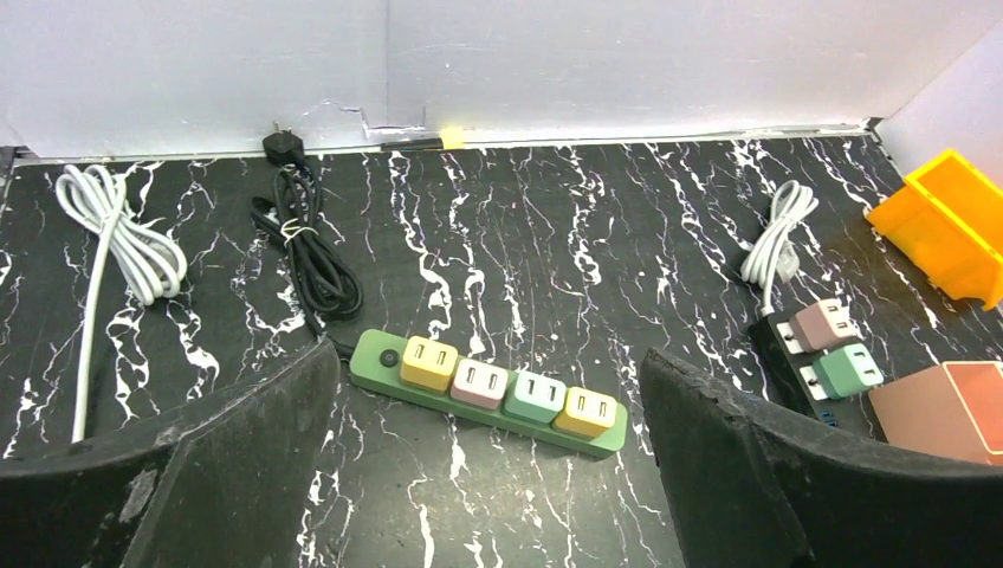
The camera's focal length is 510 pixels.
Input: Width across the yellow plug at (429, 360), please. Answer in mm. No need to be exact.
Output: Approximately 40 millimetres.
